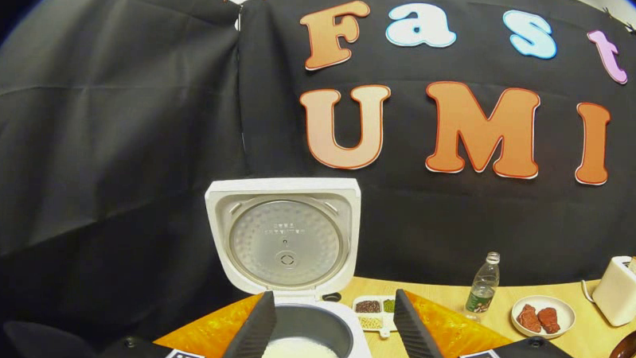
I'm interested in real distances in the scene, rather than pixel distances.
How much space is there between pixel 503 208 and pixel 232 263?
2.383 ft

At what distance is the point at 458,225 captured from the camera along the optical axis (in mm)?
683

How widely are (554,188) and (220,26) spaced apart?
4.932 ft

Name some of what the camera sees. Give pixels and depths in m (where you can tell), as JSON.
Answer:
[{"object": "small divided dish", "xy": [376, 307], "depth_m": 0.595}, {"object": "water bottle", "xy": [483, 286]}, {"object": "plate", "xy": [543, 317]}, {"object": "white toaster", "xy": [621, 291]}]

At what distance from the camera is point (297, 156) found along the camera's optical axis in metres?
1.026

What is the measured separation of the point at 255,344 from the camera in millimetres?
99

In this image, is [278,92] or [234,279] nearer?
[234,279]

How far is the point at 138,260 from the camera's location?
1.934 feet

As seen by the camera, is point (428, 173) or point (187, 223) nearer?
point (428, 173)

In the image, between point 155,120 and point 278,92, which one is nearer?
point 155,120

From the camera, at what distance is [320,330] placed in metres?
0.404

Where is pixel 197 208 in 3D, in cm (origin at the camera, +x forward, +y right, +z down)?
(85.3, -44.2, 11.4)

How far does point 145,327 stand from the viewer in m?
0.547

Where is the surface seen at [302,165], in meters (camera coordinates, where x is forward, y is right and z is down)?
(1.019, -0.061, -0.064)

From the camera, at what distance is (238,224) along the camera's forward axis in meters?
0.396

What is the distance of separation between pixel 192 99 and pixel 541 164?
3.835 ft

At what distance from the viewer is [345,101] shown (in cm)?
83.4

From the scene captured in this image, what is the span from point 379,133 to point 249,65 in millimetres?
725
